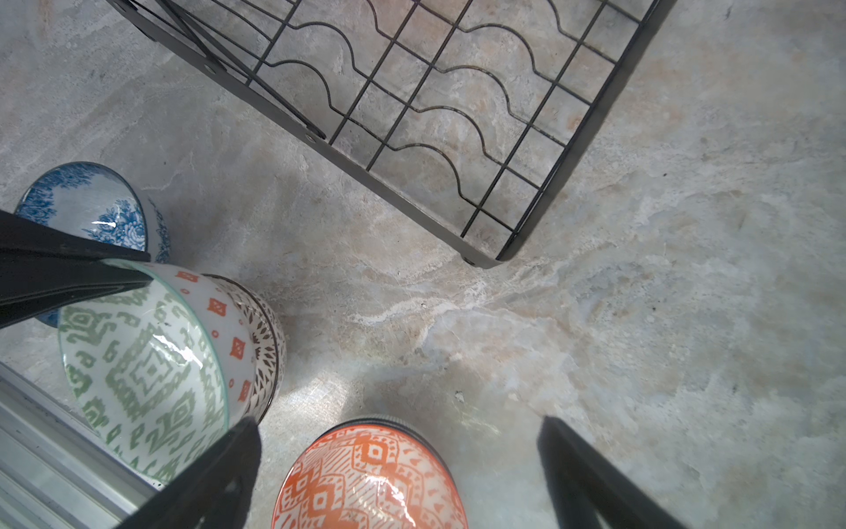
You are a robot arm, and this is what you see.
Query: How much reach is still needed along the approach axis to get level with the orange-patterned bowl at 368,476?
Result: About 3.3 cm
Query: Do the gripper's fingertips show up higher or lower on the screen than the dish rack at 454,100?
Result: Lower
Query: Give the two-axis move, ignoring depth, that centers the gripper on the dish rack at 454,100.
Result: 4.8 cm right and 9.2 cm up
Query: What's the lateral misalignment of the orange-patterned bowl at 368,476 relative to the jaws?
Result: 1.6 cm left
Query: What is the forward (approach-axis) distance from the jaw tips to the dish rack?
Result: About 22.2 cm
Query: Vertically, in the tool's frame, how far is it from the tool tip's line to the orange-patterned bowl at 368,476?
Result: 8.1 cm down
